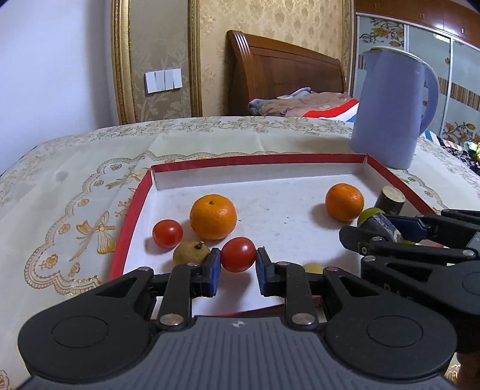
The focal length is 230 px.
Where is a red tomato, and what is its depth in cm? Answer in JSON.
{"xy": [237, 256], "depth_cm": 14.0}
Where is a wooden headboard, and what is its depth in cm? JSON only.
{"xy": [270, 68], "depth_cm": 119.4}
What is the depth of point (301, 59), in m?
1.427
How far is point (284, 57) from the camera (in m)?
1.276
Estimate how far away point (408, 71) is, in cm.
26.7
